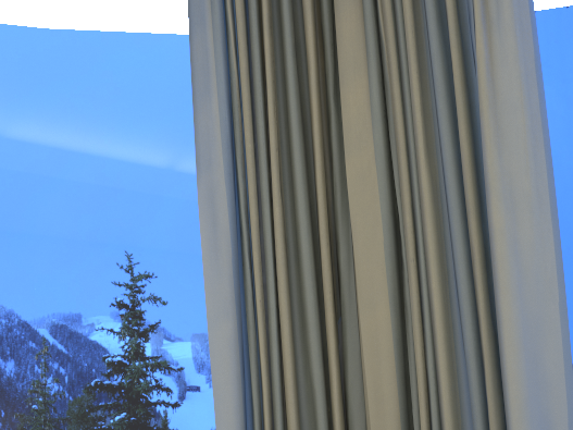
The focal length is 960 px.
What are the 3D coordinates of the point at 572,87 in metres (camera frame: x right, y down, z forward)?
(0.41, -0.18, 1.42)

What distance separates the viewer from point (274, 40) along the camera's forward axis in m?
1.64

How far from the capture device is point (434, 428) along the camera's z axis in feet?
4.48

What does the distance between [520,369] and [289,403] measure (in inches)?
15.1

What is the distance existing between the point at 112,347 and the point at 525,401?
0.72m

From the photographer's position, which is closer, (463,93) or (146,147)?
(463,93)

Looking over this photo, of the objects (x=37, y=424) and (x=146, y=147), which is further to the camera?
(x=146, y=147)

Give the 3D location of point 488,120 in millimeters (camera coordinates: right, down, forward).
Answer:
(275, -127, 1347)

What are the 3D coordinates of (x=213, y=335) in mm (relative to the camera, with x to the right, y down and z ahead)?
(-114, 189, 1494)

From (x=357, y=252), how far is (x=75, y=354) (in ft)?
1.72

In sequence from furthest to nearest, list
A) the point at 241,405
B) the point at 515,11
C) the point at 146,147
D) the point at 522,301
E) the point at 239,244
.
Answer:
the point at 146,147 > the point at 239,244 > the point at 241,405 > the point at 515,11 > the point at 522,301

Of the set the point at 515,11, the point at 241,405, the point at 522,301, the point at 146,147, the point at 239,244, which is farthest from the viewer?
the point at 146,147

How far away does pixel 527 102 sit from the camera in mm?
1350

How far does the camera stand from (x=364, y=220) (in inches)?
58.6

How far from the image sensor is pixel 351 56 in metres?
1.56

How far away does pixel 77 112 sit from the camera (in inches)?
67.9

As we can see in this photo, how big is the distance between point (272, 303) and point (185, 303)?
0.64 ft

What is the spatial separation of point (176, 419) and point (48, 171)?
494 mm

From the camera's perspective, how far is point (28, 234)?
1.68 meters

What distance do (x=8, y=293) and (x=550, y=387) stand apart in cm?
92

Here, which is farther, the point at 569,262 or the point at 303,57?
the point at 303,57

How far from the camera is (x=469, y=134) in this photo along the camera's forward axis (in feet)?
4.60

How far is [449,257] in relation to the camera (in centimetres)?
142
